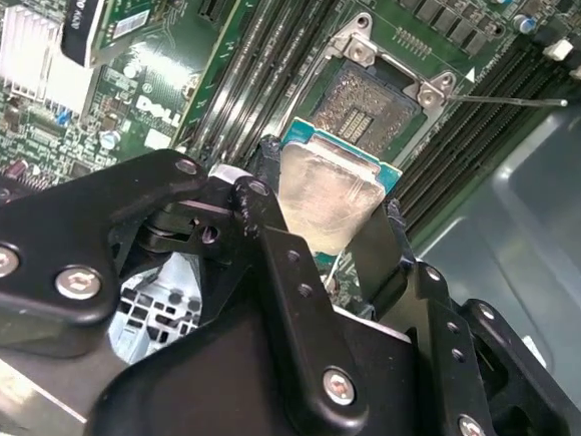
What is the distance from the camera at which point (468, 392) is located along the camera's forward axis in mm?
75

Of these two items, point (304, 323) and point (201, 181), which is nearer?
point (304, 323)

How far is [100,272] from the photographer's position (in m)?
0.064

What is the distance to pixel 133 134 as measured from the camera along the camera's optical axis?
236 mm

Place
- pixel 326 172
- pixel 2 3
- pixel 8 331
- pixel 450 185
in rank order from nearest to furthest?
1. pixel 8 331
2. pixel 326 172
3. pixel 2 3
4. pixel 450 185

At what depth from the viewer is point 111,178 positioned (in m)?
0.086

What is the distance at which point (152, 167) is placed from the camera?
0.320 ft

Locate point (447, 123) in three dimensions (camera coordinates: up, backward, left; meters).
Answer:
(0.054, -0.224, -0.090)

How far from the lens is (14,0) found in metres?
0.196

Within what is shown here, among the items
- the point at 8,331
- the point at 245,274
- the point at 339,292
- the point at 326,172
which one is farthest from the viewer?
the point at 339,292

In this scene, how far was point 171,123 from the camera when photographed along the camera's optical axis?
0.231m

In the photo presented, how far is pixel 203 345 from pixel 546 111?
23.6 centimetres

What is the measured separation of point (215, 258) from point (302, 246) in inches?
1.15

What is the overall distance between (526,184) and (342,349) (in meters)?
0.199

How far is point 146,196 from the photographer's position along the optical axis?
0.088 m

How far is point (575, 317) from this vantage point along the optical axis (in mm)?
163

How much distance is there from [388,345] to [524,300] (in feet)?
0.447

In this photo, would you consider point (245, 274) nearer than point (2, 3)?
Yes

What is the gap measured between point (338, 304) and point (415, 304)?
215 mm

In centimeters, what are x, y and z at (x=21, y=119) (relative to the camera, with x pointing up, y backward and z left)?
(5.7, -23.2, 15.7)

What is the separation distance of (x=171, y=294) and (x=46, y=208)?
10.76 inches

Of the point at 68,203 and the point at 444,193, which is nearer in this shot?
the point at 68,203

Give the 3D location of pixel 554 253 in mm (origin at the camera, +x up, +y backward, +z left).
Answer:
(-17, -185, -126)
